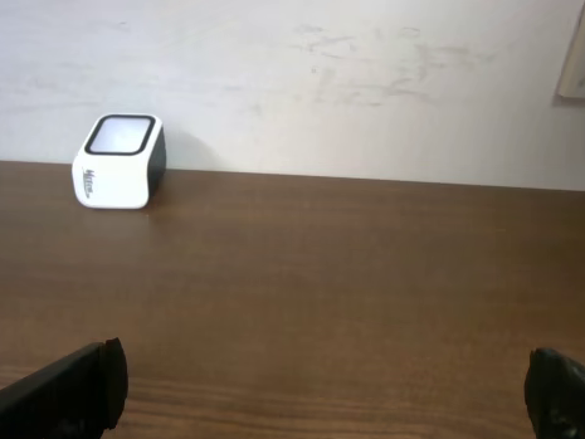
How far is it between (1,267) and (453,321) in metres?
0.44

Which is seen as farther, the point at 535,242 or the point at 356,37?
the point at 356,37

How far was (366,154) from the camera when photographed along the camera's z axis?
1.989ft

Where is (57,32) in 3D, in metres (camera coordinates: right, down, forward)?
(-0.314, -0.251, 0.561)

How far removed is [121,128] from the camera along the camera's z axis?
1.813ft

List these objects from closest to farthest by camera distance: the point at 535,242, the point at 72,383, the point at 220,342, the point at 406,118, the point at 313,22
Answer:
the point at 72,383 → the point at 220,342 → the point at 535,242 → the point at 313,22 → the point at 406,118

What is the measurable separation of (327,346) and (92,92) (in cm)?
50.1

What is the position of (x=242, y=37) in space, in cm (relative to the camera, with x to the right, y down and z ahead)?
(-6.5, -24.1, 54.3)

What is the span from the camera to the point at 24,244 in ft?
1.48

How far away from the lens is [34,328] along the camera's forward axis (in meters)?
0.34

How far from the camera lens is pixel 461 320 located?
0.35m

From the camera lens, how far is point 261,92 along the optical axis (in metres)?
0.58

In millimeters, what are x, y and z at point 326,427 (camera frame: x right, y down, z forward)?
(23, 136, 266)

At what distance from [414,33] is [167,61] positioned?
1.090ft

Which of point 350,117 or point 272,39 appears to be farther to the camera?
point 350,117

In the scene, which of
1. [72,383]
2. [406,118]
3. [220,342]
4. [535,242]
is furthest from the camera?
[406,118]

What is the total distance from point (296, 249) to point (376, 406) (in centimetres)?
20.5

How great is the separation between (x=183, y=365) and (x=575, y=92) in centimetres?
58.3

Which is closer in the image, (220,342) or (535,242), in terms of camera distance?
(220,342)

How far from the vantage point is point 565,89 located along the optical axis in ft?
1.72

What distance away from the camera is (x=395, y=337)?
336mm

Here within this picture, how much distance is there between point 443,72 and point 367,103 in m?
0.11

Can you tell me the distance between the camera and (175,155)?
63.5cm
